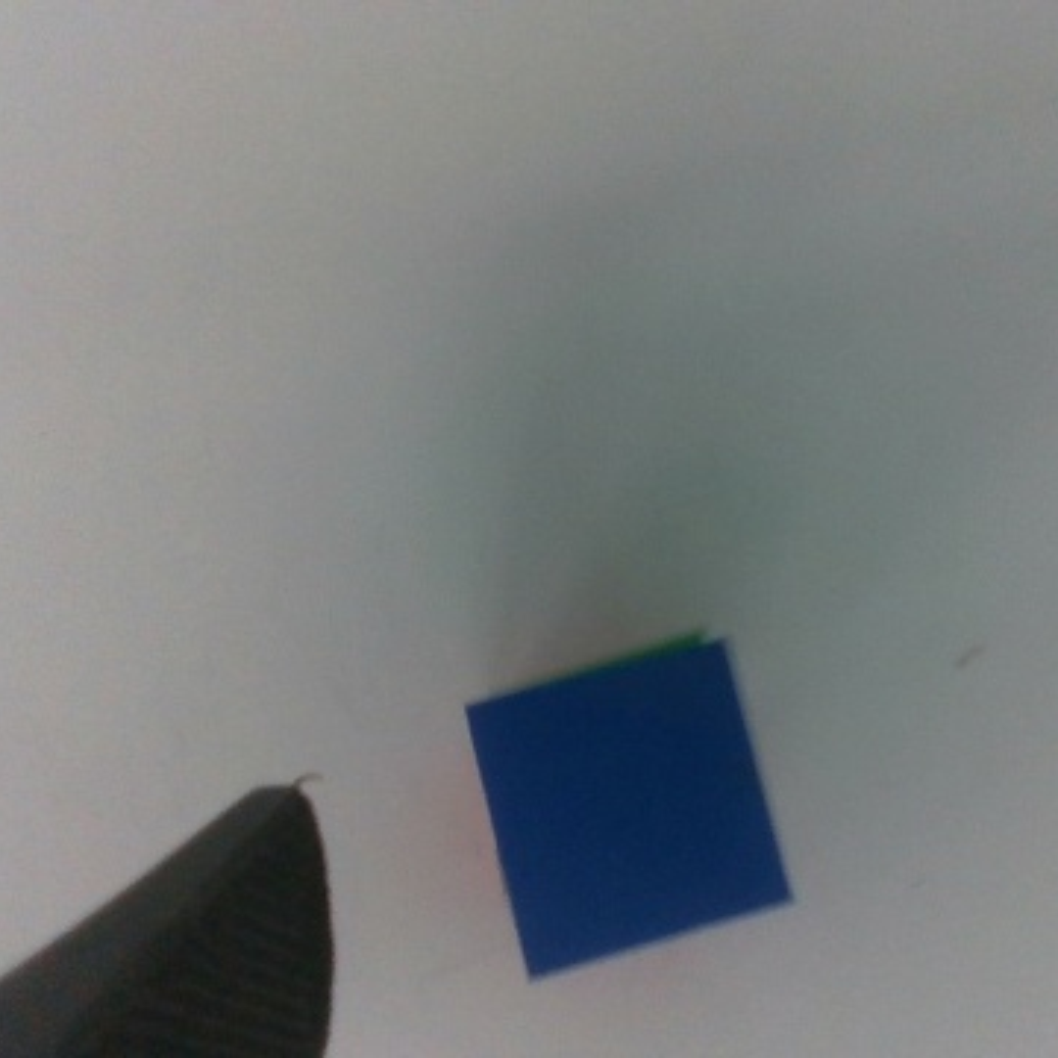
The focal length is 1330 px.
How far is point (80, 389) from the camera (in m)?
0.397
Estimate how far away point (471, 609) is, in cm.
39.5
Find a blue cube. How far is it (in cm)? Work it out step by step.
Pixel: (627, 809)
Edges: (499, 840), (756, 767)
Span in the image = √((756 - 499)² + (840 - 767)²) = 267 px
Real span ≈ 4.9 cm
Distance from the camera = focal length · real span / span in the image = 1330 · 4.9 / 267 = 24.4 cm
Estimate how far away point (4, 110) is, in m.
0.412
